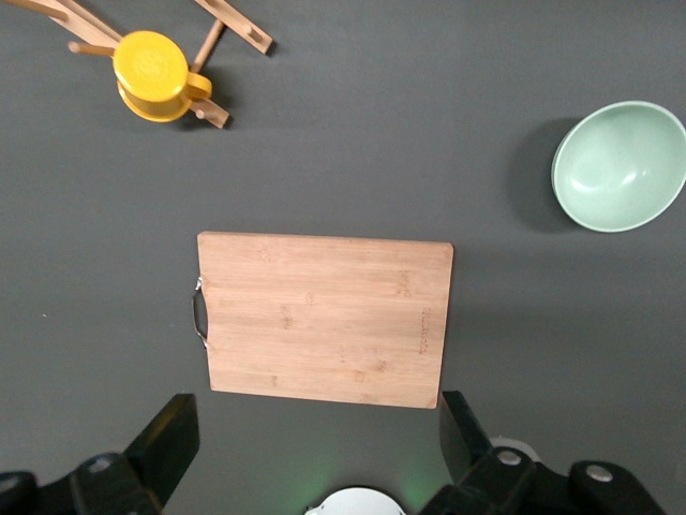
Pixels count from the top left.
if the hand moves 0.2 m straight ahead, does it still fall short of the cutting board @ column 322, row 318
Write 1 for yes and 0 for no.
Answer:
1
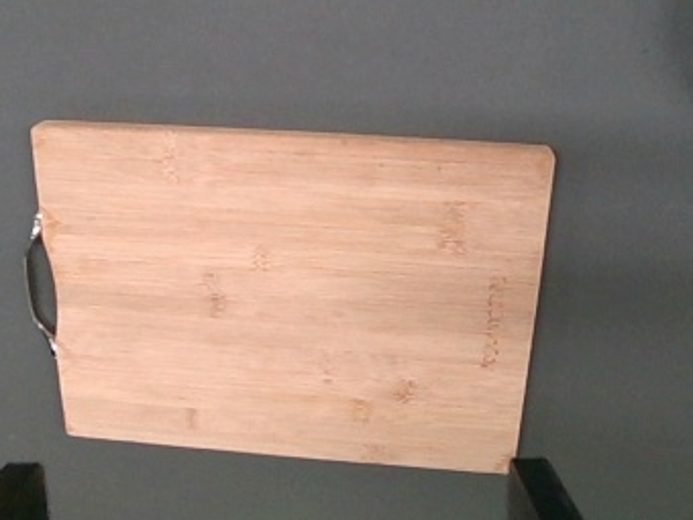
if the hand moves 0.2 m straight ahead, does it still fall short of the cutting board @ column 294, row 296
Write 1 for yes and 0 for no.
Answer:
1
